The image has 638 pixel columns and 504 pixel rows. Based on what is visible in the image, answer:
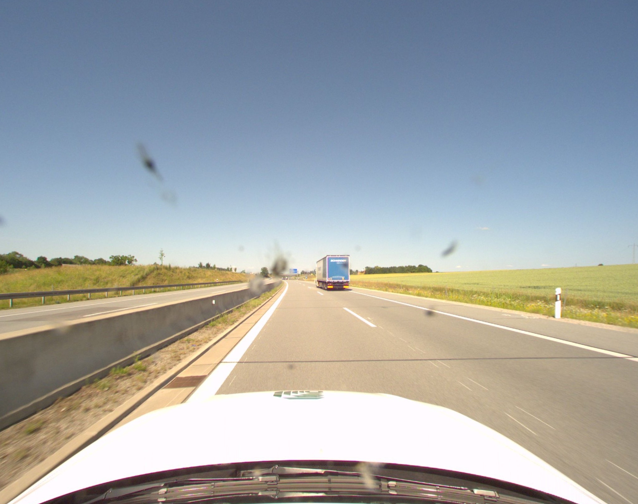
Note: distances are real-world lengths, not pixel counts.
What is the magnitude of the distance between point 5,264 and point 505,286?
284 ft

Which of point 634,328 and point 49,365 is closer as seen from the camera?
point 49,365

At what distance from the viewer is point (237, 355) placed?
575cm

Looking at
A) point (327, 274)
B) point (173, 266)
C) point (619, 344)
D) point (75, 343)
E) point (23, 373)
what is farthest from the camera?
point (173, 266)

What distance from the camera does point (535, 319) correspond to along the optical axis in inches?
423

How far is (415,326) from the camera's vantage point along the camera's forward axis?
9.17 meters

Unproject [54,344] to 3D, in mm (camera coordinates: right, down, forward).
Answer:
(-3389, 1164, 3527)

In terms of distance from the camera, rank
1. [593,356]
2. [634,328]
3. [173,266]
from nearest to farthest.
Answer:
[593,356], [634,328], [173,266]

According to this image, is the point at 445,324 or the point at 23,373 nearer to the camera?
the point at 23,373

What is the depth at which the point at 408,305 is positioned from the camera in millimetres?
16232

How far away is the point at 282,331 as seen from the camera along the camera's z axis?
8.40 meters

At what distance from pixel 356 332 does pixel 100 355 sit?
5.81 meters

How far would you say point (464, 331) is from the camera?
28.0 ft

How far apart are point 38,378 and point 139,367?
148 cm

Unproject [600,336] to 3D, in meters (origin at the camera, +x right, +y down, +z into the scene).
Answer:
(6.71, 2.03, 7.76)

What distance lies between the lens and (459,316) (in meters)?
11.4

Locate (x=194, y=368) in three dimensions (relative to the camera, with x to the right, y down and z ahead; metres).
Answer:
(-2.21, 2.03, 5.04)

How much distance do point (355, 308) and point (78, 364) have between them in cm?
1191

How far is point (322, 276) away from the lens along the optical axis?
38010 mm

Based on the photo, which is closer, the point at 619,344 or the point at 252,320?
the point at 619,344

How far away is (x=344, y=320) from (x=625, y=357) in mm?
6768

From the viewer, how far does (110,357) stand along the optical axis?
442 cm

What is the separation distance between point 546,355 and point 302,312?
882cm
